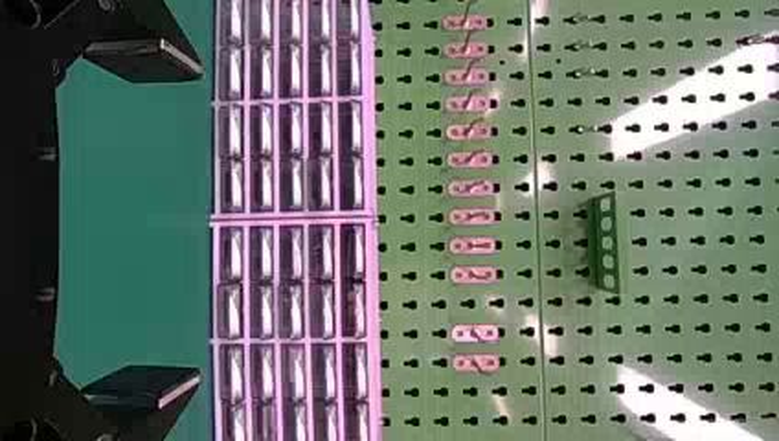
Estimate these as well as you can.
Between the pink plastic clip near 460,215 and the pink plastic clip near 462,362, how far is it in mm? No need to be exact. 249 millimetres
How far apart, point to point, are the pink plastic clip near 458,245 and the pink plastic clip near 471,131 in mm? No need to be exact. 201 millimetres
